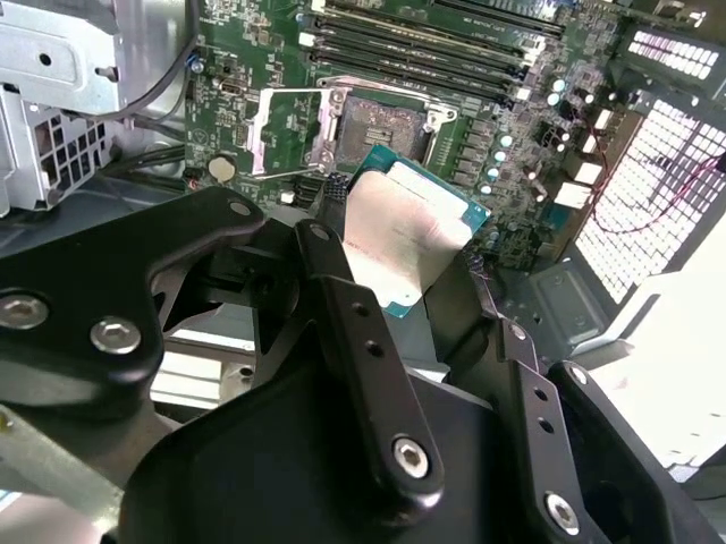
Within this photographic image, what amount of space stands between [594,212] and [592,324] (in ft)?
0.296

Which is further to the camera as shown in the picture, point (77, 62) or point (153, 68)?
point (153, 68)

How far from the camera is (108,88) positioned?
0.242 metres

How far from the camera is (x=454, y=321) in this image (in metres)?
0.138

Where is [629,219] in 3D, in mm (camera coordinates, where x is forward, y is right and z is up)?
(288, 173, 33)

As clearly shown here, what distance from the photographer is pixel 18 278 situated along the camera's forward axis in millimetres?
63

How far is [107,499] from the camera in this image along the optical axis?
0.187ft

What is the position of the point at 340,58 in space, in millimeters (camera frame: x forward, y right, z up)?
(303, -14, 143)

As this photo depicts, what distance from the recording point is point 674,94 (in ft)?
0.872

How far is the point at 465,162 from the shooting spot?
13.44 inches

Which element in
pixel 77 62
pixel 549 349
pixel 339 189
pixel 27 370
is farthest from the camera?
pixel 549 349

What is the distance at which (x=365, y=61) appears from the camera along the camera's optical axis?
30.5cm

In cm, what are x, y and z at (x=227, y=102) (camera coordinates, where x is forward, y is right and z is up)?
(32.4, -9.7, 12.1)

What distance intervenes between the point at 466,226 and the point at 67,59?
0.750 feet

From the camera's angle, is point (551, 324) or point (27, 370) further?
point (551, 324)

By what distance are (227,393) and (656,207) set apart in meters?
0.425

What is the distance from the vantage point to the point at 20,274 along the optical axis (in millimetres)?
64

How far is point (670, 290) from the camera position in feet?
0.808

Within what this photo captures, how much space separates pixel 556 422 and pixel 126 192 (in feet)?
1.232

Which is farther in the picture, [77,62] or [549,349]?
[549,349]

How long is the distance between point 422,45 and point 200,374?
0.420m

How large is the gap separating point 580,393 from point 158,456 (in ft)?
0.298

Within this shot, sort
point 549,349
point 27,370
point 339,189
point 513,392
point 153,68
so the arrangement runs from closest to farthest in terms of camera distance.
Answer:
point 27,370, point 513,392, point 339,189, point 549,349, point 153,68
